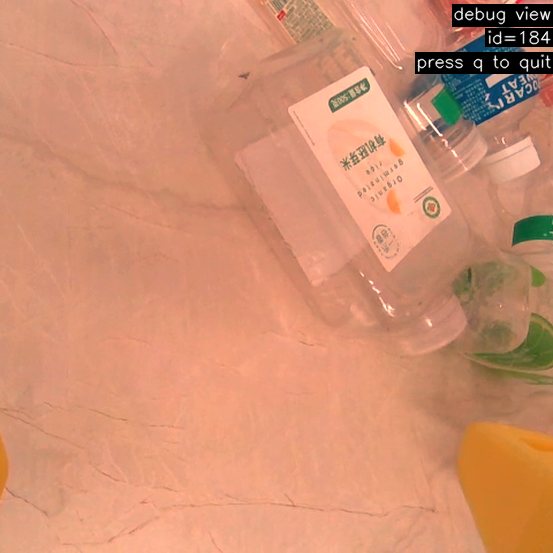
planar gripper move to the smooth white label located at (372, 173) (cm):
6.8 right; 2.3 up
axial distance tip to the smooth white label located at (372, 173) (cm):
14.6
